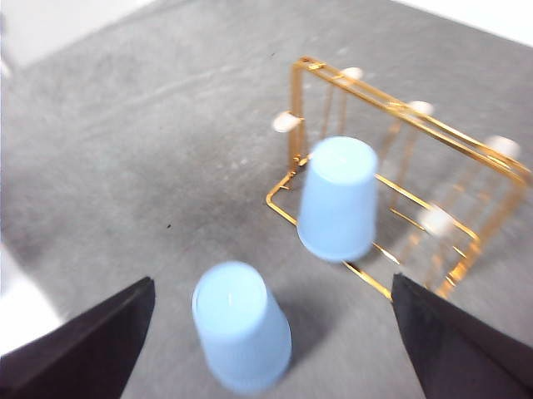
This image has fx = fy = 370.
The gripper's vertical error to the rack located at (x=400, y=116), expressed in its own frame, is 2 centimetres up.
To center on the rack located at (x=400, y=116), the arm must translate right.
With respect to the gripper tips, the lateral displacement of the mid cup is 6 centimetres right.
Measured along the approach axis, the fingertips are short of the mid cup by 20 centimetres.
